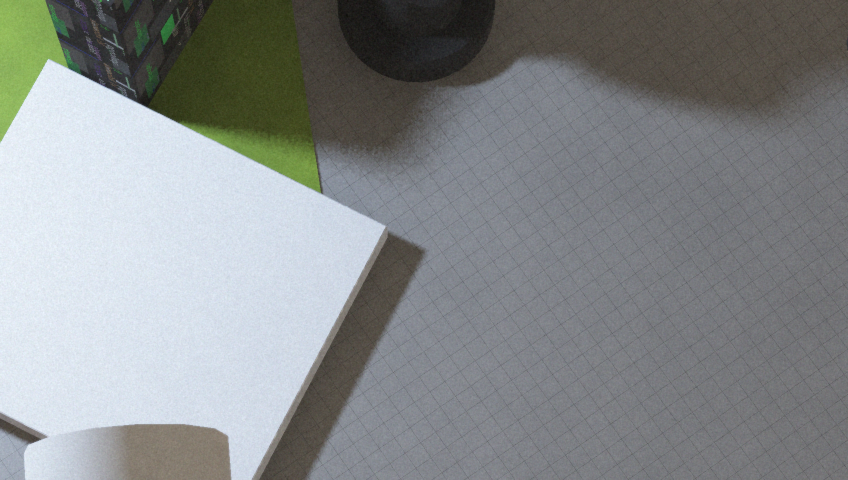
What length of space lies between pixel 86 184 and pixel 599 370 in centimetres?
35.9

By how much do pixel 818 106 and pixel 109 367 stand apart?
0.507 meters

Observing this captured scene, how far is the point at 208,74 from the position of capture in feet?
6.427

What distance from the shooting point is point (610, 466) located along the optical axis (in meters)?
1.896

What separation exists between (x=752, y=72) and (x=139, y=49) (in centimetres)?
42.0

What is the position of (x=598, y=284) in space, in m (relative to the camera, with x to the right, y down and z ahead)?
(0.116, 0.030, 1.927)

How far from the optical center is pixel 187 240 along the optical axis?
1.897 meters

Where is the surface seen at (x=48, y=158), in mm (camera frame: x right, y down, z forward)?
(-247, -54, 1910)

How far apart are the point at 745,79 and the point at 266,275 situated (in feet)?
1.160

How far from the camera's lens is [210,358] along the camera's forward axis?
1.878m

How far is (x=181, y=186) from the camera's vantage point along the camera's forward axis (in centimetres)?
190.7

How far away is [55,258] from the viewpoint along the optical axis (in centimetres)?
189.3

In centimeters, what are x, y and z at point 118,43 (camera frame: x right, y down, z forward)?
(-19.0, -12.2, 180.8)

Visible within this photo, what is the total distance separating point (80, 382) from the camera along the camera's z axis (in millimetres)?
1873

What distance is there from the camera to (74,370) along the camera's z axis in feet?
6.150

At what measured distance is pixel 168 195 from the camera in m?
1.905

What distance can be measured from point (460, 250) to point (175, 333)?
0.654 feet

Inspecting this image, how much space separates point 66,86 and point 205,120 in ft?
0.316
